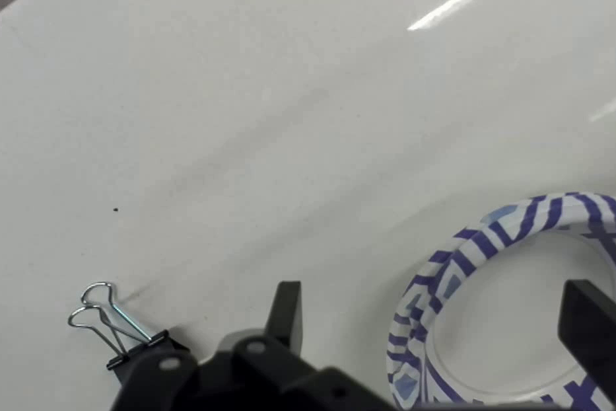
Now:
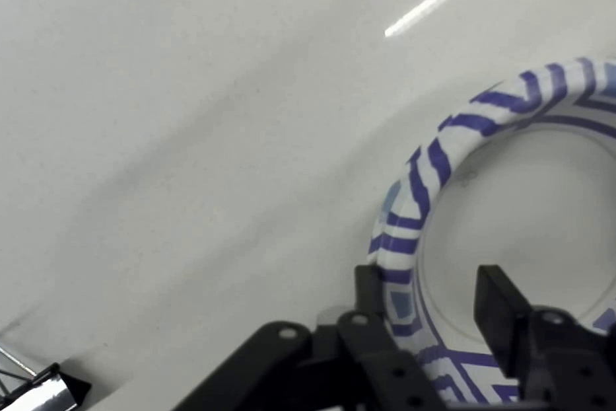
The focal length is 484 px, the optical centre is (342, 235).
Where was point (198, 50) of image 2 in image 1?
[313, 81]
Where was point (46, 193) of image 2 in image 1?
[175, 190]
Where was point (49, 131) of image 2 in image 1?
[184, 140]
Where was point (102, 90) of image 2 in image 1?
[231, 109]
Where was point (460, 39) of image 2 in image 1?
[531, 83]
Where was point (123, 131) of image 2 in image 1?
[243, 143]
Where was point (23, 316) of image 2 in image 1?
[143, 288]
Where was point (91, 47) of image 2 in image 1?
[227, 74]
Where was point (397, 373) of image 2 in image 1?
on the gripper
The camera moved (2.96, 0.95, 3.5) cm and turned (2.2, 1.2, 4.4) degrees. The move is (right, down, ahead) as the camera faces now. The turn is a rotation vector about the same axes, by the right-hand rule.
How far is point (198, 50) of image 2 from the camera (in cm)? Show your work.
In image 1: (313, 81)
Lens distortion: small
Corrected for the turn = (313, 81) rotated by (-2.2, -1.2, -4.4) degrees = (292, 104)
Disparity in x = 292 - 198 = 94 px
Pixels from centre = 292 - 342 = -50 px
Depth = (focal length × move right - pixels from centre × move ahead) / disparity = (484 × 2.96 - (-50) × 3.5) / 94 = (1432.64 - (-175)) / 94 = 1607.64 / 94 = 17.1 cm
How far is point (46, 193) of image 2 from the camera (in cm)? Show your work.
In image 1: (175, 190)
Lens distortion: small
Corrected for the turn = (175, 190) rotated by (-2.2, -1.2, -4.4) degrees = (162, 222)
Disparity in x = 162 - 46 = 116 px
Pixels from centre = 162 - 342 = -180 px
Depth = (focal length × move right - pixels from centre × move ahead) / disparity = (484 × 2.96 - (-180) × 3.5) / 116 = (1432.64 - (-630)) / 116 = 2062.64 / 116 = 17.8 cm
